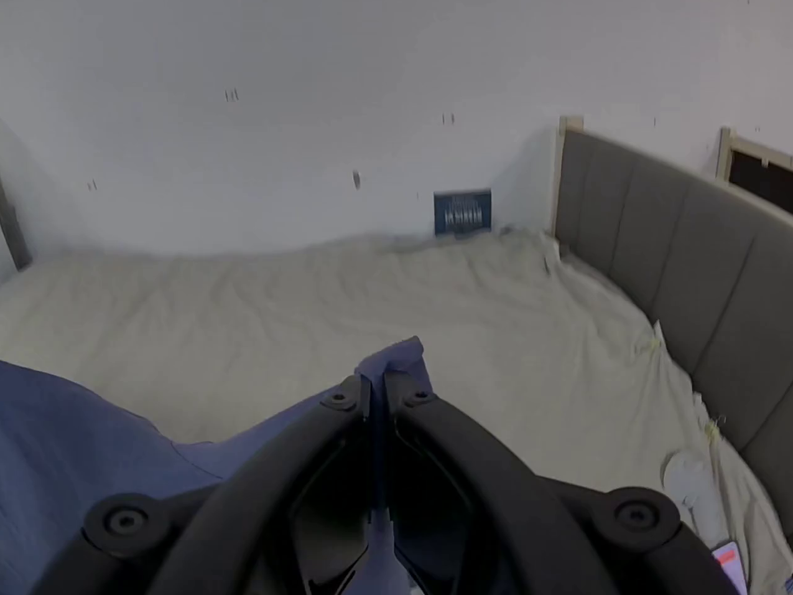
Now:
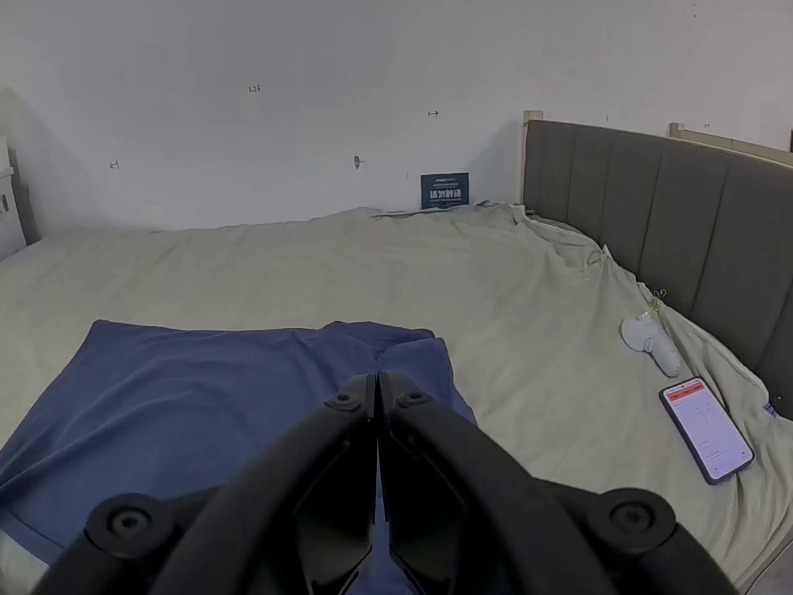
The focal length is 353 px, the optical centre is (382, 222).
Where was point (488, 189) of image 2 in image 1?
[514, 212]
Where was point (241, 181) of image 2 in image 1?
[226, 204]
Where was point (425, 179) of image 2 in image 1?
[439, 199]
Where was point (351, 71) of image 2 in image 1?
[347, 71]
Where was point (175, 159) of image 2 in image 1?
[153, 180]
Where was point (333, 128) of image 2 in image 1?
[327, 142]
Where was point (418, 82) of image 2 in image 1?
[430, 82]
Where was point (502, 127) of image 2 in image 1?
[533, 134]
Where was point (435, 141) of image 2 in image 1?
[452, 154]
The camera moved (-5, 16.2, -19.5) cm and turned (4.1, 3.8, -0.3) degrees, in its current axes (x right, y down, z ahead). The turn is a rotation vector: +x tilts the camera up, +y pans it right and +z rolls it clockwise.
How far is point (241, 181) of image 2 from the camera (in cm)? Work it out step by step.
Match in image 1: (226, 204)
Lens distortion: too large to triangulate
Depth by eye ≈ 119.7 cm
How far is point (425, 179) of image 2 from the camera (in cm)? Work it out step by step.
Match in image 1: (439, 199)
Lens distortion: small
Corrected for the turn = (439, 199) rotated by (-4.1, -3.8, 0.3) degrees = (415, 225)
Shift in y = 225 − 179 = 46 px
Pixels from centre = 225 − 222 = 3 px
Depth = (focal length × move down − pixels from centre × move ahead) ÷ shift = (353 × 16.2 − 3 × (-19.5)) ÷ 46 = (5718.6 − (-58.5)) ÷ 46 = 5777.1 ÷ 46 = 125.6 cm
